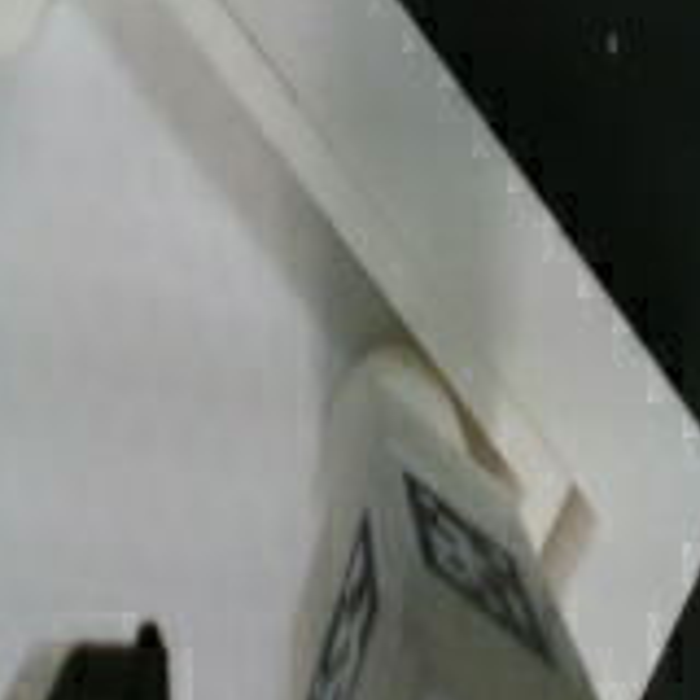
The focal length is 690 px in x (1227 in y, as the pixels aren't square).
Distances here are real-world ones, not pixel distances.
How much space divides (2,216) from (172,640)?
2.56 inches

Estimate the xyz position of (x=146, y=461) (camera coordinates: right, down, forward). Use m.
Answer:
(-0.046, 0.014, 0.162)

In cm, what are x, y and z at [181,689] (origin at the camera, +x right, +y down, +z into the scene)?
(-3.9, 4.4, 16.5)

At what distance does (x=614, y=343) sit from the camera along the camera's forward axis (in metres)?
0.129

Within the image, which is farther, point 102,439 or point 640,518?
point 102,439

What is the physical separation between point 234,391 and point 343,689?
0.252 ft

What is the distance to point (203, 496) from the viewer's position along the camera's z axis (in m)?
0.162

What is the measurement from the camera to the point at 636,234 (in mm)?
154

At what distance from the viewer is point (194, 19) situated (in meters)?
0.128

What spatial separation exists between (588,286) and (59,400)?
0.116 m

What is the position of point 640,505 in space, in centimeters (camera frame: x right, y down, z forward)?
(5.7, 1.7, 13.1)

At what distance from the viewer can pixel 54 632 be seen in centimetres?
16.6

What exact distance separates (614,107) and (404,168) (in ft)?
0.185

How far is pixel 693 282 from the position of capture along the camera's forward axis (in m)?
0.154

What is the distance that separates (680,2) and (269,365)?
10.4 cm

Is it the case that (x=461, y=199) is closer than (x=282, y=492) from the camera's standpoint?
Yes

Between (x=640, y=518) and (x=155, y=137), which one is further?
(x=155, y=137)

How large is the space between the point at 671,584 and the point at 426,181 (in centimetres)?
6.6

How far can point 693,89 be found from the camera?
151 mm

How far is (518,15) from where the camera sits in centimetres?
15.2

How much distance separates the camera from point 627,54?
151 mm
